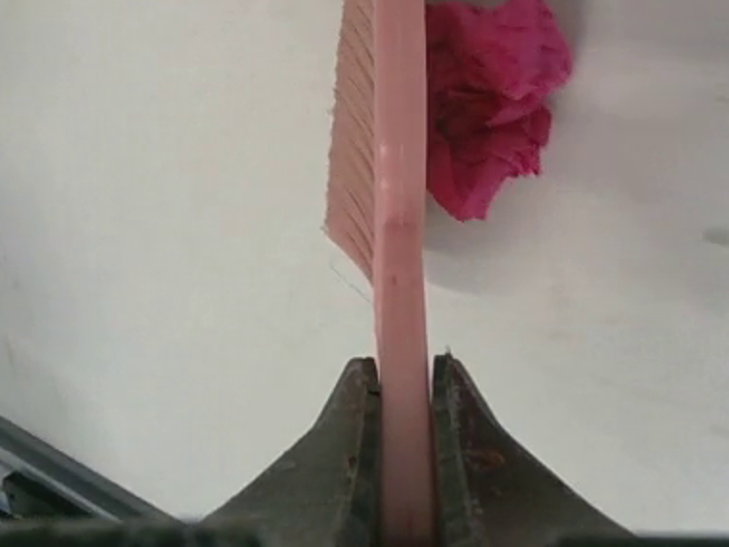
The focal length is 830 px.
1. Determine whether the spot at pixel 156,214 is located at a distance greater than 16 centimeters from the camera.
Yes.
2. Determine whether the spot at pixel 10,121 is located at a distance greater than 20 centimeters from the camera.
Yes.
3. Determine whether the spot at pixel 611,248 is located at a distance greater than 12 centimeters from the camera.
Yes.
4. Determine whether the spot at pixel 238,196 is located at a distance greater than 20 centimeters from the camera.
Yes.
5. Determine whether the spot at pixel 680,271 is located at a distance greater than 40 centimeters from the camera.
No.
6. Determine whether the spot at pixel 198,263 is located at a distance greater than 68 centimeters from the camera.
No.
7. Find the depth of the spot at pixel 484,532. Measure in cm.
Approximately 7.1 centimeters.
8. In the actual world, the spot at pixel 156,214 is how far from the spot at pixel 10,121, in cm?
Approximately 9.8 centimeters.
